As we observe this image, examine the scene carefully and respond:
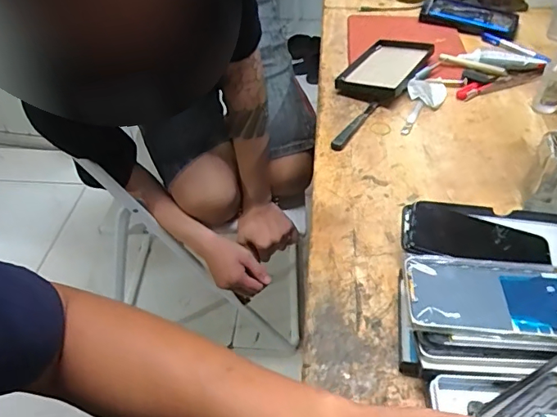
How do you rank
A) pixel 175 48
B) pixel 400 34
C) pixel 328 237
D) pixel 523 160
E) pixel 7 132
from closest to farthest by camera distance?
pixel 328 237, pixel 523 160, pixel 400 34, pixel 175 48, pixel 7 132

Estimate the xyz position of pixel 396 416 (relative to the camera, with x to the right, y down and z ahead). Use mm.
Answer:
(70, 123, 291)

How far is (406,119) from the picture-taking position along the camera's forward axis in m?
0.68

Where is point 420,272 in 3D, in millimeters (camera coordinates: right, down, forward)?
(125, 57, 434)

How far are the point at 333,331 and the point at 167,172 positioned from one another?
575mm

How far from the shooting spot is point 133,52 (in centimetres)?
116.5

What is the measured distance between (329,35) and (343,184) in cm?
40.7

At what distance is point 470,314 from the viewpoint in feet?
1.29

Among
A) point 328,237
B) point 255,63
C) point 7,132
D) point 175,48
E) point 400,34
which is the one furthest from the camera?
point 7,132

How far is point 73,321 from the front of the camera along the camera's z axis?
0.36 meters

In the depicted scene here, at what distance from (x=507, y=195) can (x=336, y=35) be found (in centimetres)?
46.2

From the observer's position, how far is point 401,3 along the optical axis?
0.95 m

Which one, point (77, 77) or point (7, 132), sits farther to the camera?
point (7, 132)

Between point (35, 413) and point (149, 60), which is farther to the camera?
point (149, 60)

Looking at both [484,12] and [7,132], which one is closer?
[484,12]

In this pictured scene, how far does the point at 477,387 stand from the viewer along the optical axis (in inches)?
14.81

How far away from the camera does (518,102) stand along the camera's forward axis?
2.316 ft

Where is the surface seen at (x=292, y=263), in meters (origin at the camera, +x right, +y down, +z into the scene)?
(0.038, 0.153, 1.365)

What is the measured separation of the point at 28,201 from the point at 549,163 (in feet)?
4.54

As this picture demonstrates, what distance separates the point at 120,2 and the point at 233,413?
3.044 ft

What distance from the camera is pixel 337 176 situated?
1.937 ft

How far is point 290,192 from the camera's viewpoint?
3.204 feet

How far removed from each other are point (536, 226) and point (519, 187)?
0.08m
